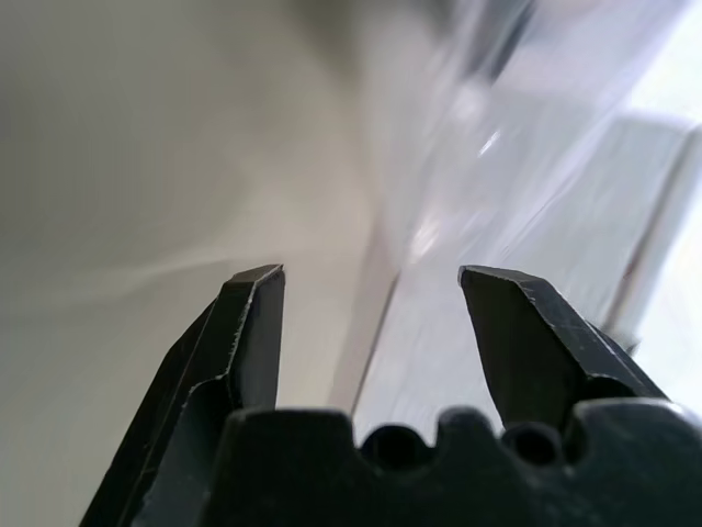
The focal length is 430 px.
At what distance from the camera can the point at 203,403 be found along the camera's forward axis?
0.063 metres

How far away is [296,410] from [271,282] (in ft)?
0.113

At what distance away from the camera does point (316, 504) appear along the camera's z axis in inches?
1.88

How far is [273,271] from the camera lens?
9.3 cm

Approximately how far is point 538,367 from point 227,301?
2.14 inches

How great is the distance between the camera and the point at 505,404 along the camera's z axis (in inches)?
3.36

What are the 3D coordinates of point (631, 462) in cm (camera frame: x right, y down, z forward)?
(3.4, 2.4, 5.2)

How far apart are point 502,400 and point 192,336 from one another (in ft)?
0.198

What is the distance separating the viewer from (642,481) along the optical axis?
0.050 metres

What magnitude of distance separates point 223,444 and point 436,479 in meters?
0.027

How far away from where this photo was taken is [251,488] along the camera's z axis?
50 mm

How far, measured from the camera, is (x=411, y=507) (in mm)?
47

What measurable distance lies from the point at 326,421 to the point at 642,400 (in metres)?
0.043

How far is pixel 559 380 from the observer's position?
0.067m

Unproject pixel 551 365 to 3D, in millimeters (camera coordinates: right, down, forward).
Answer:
(33, 16, 69)

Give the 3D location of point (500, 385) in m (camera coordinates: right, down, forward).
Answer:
(0.031, 0.025, 0.087)

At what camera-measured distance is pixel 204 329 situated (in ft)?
0.234
